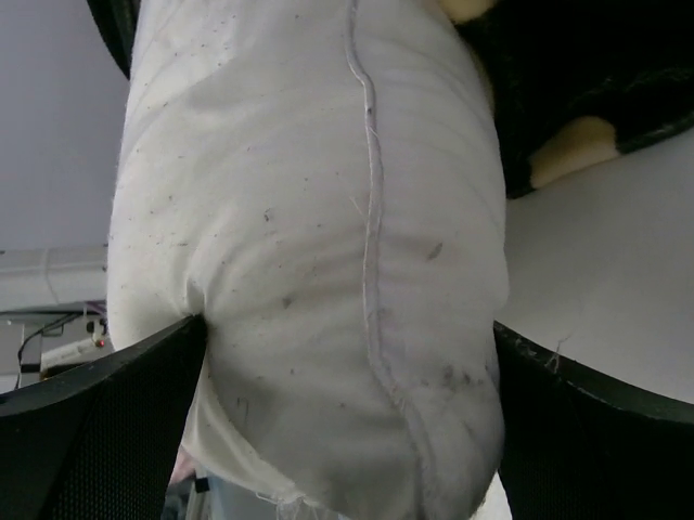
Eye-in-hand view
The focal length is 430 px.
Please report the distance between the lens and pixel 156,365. around 11 cm
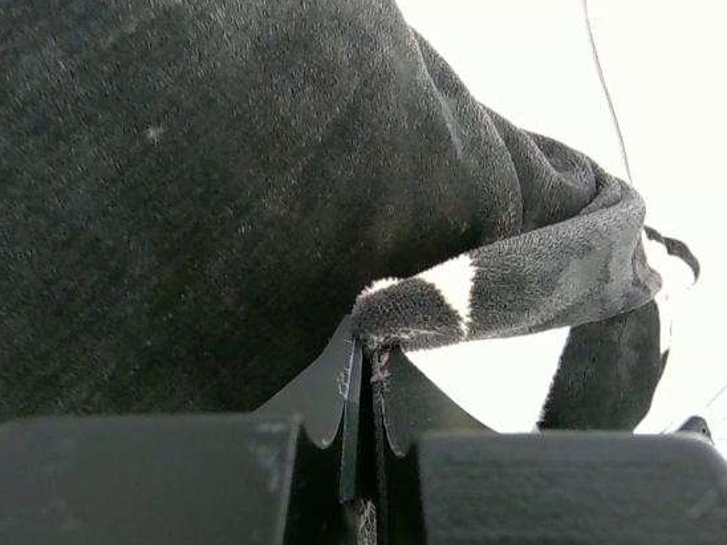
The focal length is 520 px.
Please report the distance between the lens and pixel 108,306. around 14 cm
